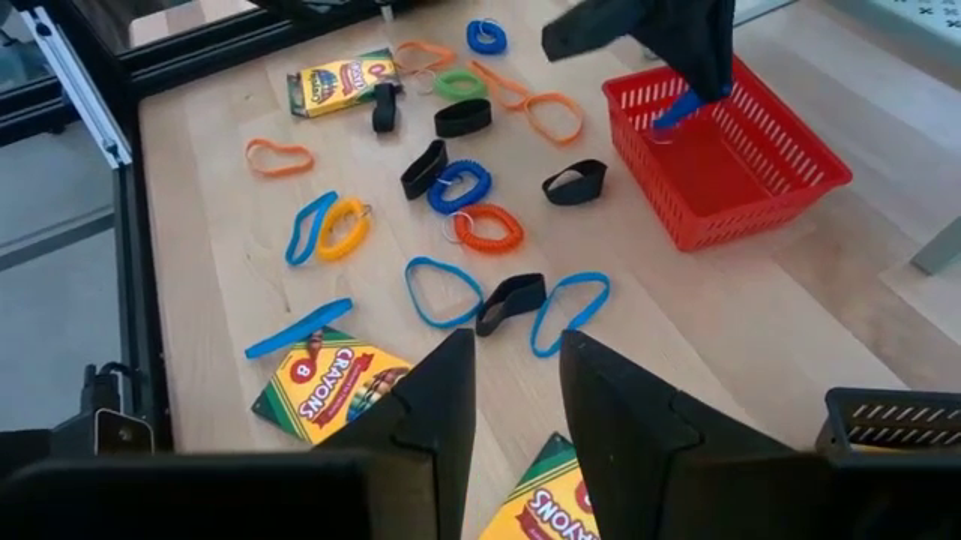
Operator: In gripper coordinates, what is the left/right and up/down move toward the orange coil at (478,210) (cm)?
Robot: 1.1cm left / 4.0cm down
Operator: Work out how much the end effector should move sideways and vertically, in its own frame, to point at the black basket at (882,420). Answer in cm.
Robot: 19.6cm right / 10.4cm down
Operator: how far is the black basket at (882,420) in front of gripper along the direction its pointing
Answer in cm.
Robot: 10.8cm
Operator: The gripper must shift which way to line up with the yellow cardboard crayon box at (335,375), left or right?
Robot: left
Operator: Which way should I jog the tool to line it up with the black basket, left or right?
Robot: right
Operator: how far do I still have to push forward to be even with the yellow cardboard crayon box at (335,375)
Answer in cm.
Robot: 17.9cm
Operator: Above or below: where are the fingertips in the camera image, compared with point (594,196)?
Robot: below
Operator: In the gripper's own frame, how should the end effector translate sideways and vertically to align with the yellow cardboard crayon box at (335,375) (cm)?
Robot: 10.5cm left / 12.3cm down
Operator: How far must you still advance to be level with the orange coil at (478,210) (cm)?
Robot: 29.0cm
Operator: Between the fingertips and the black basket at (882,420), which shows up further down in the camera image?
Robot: the black basket at (882,420)
